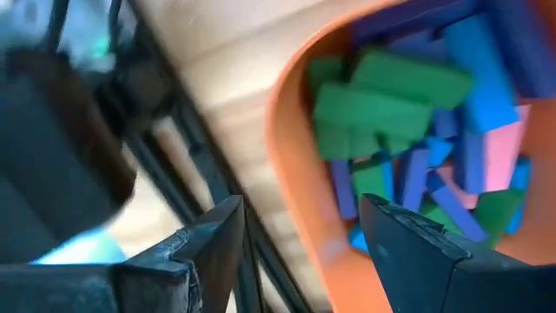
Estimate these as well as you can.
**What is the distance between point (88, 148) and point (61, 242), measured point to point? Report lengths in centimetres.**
~3.8 cm

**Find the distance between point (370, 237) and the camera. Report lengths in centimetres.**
~9.6 cm

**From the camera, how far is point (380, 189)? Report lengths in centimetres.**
~21.4 cm

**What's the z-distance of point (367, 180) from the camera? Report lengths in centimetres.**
~21.2 cm

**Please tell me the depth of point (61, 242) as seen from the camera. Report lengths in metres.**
~0.107 m

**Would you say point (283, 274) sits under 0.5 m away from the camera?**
yes

